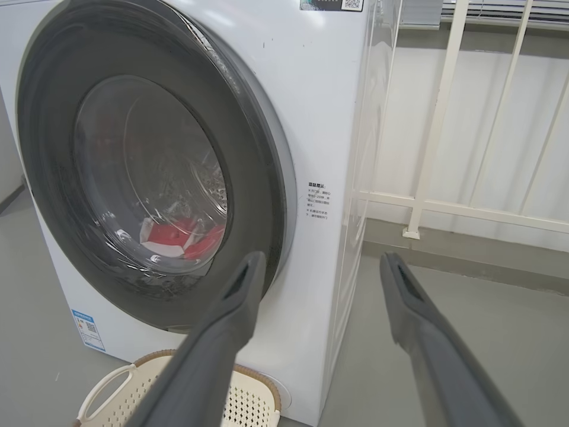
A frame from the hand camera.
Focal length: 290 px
distance from camera to point (383, 216) (inches)? No need to be exact.
Answer:
56 in
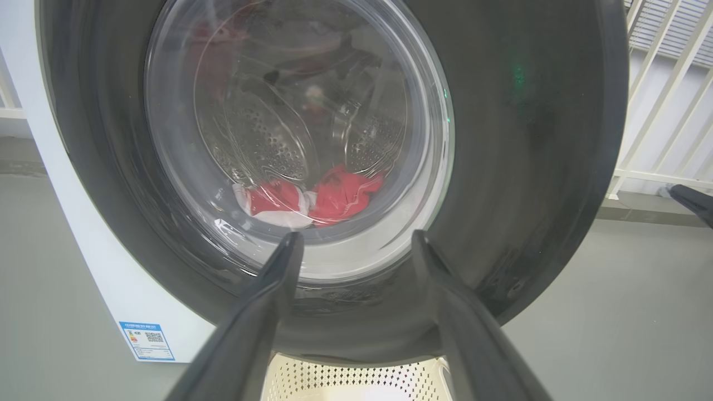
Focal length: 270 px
distance from camera to the drum at (268, 151) (inches)? No need to be exact.
Answer:
15 in
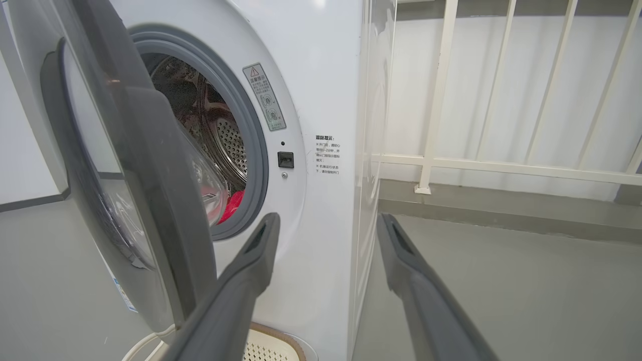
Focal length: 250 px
distance from camera to the white railing at (437, 100) (inches)? No need to be exact.
Answer:
42 in
